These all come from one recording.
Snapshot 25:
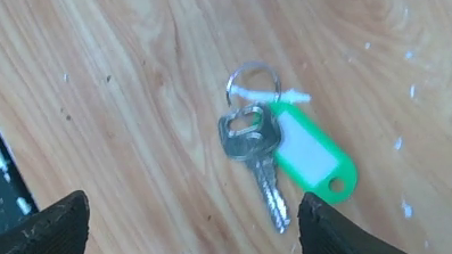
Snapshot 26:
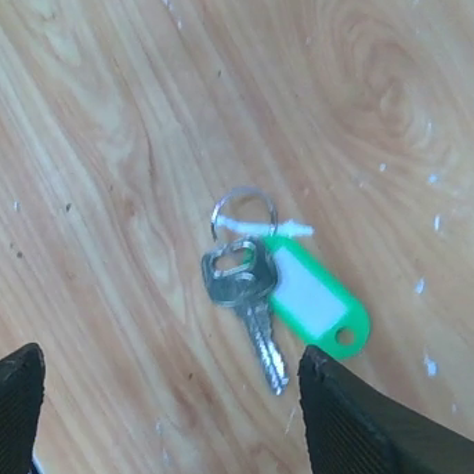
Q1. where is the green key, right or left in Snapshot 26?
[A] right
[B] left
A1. A

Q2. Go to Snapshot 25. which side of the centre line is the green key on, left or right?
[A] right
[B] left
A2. A

